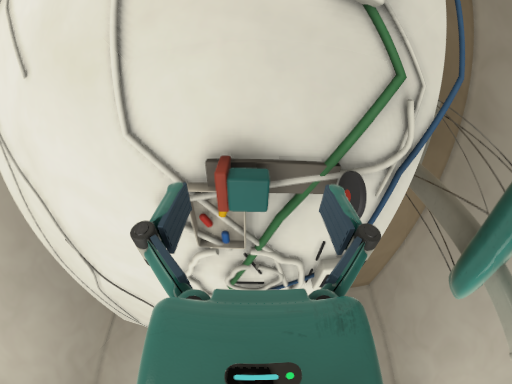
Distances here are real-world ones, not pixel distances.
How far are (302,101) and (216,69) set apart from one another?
0.361 feet

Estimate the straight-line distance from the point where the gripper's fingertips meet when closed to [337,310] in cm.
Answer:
9.8

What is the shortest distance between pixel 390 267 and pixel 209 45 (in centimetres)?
246.6

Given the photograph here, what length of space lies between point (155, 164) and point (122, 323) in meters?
2.526

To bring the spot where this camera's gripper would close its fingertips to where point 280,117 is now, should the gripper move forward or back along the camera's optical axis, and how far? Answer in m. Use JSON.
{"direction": "forward", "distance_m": 0.091}

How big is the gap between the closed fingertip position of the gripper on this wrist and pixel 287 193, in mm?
166

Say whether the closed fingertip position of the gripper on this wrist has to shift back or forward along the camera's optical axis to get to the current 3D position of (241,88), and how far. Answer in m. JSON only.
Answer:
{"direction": "forward", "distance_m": 0.069}

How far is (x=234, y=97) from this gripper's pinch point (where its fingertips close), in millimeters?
141

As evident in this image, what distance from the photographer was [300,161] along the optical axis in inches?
10.17

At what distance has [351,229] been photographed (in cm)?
9.5

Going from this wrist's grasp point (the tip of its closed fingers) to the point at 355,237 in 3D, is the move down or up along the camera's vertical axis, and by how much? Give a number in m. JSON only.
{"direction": "down", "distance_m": 0.022}

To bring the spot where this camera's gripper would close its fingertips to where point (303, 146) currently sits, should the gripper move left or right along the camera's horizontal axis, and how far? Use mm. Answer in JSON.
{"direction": "right", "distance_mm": 64}

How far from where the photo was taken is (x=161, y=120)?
0.738 ft

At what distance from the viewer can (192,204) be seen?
0.989ft

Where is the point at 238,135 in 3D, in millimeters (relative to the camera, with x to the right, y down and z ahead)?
(-23, -73, 241)

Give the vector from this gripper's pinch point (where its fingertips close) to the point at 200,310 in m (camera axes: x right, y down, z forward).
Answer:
(-0.016, 0.031, -0.089)

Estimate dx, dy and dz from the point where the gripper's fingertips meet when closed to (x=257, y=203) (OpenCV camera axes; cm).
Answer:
(0.2, 1.1, 10.0)

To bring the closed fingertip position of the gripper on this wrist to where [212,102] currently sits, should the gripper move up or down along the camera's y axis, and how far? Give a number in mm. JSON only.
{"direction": "up", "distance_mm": 112}

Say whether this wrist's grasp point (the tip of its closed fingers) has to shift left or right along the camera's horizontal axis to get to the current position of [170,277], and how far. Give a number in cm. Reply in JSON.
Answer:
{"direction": "left", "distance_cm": 3.6}

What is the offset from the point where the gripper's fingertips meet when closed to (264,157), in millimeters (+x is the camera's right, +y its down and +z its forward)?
(11, -50, 124)
